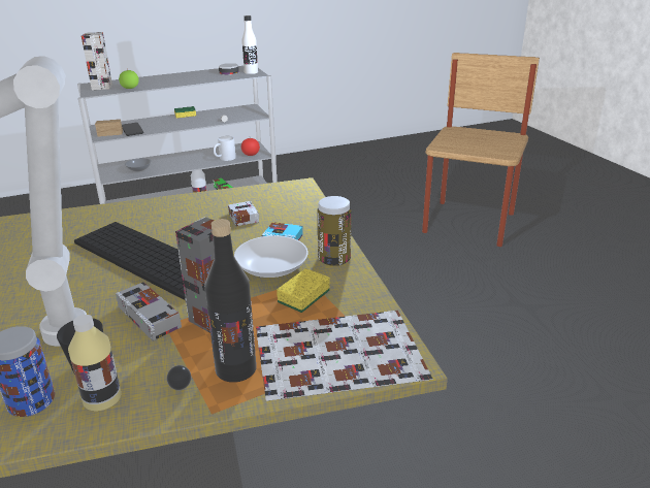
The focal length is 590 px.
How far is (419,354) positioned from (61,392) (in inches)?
25.70

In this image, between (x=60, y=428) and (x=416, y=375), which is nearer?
(x=60, y=428)

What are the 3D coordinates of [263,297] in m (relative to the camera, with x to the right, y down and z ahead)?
(-0.134, 0.117, 1.279)

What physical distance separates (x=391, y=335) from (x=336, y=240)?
0.935ft

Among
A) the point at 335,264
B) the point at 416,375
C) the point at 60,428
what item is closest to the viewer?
the point at 60,428

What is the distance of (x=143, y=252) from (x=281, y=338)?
480mm

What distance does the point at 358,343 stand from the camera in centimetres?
114.3

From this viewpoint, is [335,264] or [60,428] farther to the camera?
[335,264]

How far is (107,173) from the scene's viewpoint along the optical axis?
8.109 ft

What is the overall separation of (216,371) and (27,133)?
0.53 m

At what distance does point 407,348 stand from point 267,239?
47.8 cm

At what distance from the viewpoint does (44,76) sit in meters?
0.90

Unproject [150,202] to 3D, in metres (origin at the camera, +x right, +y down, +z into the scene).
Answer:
(-0.518, -0.122, 1.711)

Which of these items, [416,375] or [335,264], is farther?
[335,264]

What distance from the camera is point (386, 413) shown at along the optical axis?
2.02 meters

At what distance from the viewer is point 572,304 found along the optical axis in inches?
100.73

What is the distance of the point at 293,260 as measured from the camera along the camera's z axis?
1.40 m

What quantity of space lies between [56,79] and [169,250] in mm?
593

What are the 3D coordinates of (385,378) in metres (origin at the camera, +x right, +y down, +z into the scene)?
(0.107, 0.238, 1.058)

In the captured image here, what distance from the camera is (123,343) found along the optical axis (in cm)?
114.5

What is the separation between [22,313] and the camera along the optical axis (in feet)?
4.05

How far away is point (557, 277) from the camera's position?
9.016 feet

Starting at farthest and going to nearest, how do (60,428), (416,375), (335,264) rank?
(335,264)
(416,375)
(60,428)
